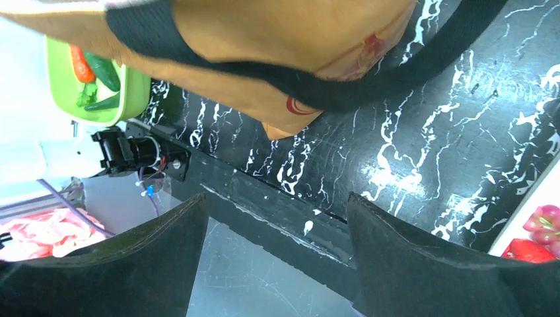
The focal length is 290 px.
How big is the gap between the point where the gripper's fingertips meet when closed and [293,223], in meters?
0.35

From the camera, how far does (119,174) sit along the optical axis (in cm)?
52.1

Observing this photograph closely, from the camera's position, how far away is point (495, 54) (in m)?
0.33

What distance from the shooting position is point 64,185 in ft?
2.59

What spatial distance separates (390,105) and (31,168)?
19.97 inches

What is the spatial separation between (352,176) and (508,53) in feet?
0.78

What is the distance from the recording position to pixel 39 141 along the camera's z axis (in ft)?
1.34

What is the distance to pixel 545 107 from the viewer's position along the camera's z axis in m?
0.32

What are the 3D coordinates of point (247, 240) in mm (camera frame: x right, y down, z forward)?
(-62, 150, 542)

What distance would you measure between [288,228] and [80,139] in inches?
14.57

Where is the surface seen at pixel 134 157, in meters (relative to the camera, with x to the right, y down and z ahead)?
(-0.276, -0.007, 0.537)

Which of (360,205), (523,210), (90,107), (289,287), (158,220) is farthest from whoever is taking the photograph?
(90,107)

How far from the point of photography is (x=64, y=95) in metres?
0.66

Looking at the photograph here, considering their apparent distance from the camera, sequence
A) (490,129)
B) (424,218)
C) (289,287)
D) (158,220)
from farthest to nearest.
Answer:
(289,287) → (424,218) → (490,129) → (158,220)

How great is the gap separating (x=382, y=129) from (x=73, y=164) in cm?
46.9

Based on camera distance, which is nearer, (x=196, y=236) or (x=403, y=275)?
(x=403, y=275)

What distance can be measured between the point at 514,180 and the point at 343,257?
251mm

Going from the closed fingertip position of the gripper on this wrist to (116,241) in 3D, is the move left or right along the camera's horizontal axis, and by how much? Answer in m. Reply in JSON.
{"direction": "left", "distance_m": 0.047}

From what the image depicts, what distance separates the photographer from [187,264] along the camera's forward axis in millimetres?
115

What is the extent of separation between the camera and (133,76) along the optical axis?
0.55m

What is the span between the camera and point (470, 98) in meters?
0.35

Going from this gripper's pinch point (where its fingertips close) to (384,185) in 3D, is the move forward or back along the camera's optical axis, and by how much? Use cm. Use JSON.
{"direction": "forward", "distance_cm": 26.2}

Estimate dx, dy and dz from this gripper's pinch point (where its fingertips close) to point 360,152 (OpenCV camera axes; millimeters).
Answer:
(119, -33, 271)

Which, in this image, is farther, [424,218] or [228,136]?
[228,136]

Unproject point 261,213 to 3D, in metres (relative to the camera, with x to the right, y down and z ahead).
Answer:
(-0.035, 0.094, 0.520)

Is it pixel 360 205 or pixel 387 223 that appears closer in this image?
pixel 387 223

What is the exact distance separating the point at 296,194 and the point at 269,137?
105mm
